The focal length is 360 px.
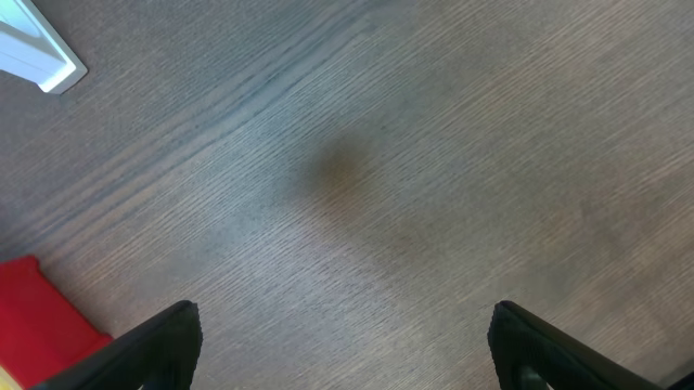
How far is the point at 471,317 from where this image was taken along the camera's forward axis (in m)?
0.239

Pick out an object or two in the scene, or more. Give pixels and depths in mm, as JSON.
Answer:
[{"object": "tip box", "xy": [31, 309], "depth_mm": 213}]

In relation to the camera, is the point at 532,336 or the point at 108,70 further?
the point at 108,70

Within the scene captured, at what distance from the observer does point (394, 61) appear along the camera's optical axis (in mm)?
221

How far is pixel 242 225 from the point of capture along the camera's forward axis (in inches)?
9.18

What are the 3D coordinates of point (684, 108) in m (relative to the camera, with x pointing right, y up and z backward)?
(0.215, 0.056, -0.223)

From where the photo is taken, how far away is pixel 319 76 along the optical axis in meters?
0.222

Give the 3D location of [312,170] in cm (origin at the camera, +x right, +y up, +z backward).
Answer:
(-2.0, 1.7, -22.9)

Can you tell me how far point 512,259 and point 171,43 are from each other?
259 millimetres

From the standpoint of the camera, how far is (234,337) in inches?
9.52

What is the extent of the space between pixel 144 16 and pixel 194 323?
0.211 m

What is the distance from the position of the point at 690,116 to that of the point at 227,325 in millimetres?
329

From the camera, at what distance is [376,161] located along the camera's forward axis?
228mm

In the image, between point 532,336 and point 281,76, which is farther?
point 281,76

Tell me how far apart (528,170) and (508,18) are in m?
0.095

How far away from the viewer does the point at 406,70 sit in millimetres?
222

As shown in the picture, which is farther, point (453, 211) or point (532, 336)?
point (453, 211)

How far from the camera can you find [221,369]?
0.803ft
